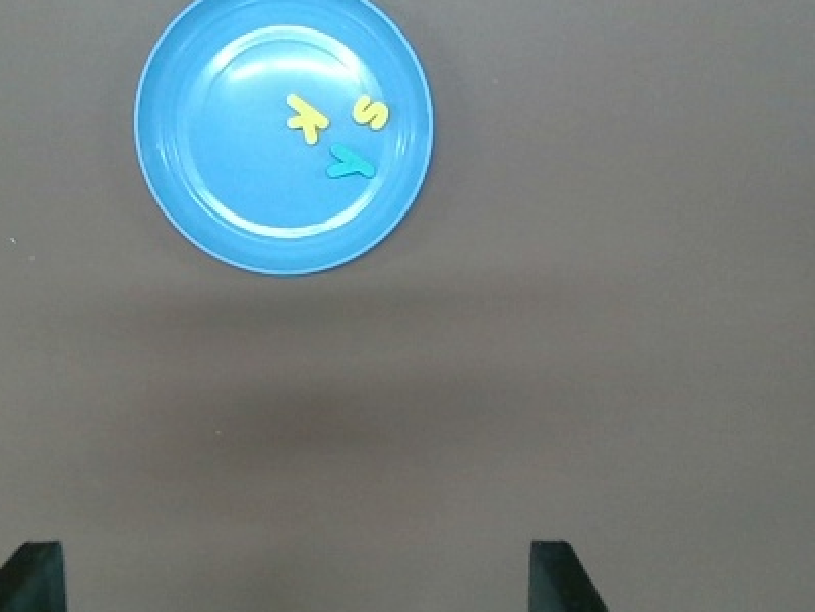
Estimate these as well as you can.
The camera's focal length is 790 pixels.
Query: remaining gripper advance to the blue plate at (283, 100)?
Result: 38.3 centimetres.
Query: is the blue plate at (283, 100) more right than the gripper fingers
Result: No.
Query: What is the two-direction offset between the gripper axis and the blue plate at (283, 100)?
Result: Left by 3.5 centimetres and up by 13.8 centimetres.
